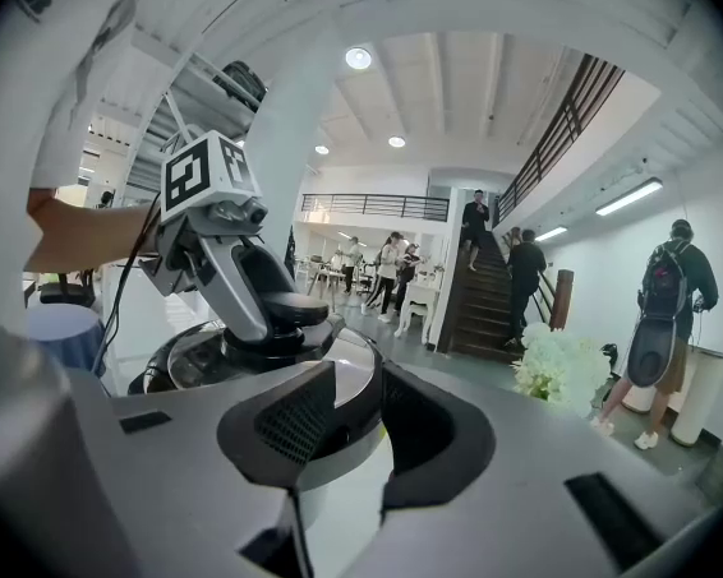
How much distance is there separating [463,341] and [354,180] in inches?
258.81

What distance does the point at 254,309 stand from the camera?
13.9cm

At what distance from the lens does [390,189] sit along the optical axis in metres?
6.354

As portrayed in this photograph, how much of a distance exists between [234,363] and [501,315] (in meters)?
3.409

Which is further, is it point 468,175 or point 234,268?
point 468,175

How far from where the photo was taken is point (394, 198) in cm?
636.6

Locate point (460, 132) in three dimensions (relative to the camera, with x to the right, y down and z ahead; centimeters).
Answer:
(351.3, -537.2, 500.7)

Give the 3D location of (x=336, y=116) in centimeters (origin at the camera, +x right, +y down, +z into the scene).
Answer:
(-85.8, -591.7, 512.3)

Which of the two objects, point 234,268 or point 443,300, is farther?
point 443,300

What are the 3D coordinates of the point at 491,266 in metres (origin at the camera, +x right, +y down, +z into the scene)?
(2.825, -0.446, 3.740)

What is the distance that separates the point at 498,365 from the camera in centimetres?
204.4

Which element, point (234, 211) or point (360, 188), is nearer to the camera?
point (234, 211)

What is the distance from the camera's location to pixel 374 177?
6.416m

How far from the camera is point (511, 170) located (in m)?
4.680

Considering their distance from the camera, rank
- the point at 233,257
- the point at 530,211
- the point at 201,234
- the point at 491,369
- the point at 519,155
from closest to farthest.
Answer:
the point at 201,234
the point at 233,257
the point at 491,369
the point at 530,211
the point at 519,155

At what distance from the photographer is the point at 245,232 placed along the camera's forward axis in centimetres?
17.9

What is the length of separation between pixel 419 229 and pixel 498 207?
8.709ft

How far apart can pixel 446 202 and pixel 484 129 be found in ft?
9.267

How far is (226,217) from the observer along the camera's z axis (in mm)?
143

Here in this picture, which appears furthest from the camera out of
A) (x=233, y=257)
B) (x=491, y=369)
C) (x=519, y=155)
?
(x=519, y=155)

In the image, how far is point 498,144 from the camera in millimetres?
4693

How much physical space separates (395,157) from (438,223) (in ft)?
9.784

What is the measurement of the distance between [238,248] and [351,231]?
6.947 metres
